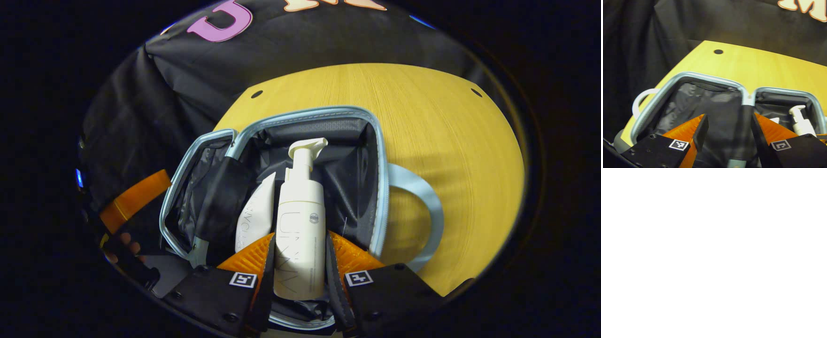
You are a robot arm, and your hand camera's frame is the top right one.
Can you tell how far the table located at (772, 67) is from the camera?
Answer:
~47.5 cm.
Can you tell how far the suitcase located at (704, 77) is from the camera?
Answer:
~32.4 cm.
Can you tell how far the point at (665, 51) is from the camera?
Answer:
~74.0 cm.
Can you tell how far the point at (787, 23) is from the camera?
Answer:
~40.7 cm.
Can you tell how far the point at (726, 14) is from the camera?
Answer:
~48.3 cm.
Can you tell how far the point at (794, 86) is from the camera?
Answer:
~37.4 cm.
